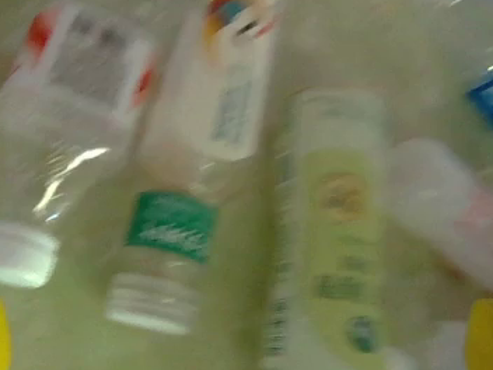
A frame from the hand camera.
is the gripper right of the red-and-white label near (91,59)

yes

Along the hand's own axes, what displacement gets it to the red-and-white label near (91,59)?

left by 2.6 inches; down by 1.0 inches; forward by 6.3 inches

